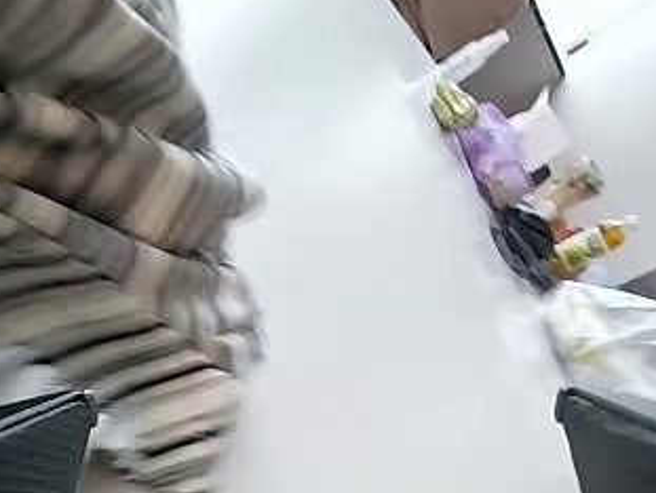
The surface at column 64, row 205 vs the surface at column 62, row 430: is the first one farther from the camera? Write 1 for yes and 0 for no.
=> 1
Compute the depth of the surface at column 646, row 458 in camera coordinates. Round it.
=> 0.07 m
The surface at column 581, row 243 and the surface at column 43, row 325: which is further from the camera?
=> the surface at column 581, row 243
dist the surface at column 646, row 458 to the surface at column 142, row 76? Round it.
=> 0.14 m
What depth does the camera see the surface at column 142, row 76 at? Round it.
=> 0.16 m
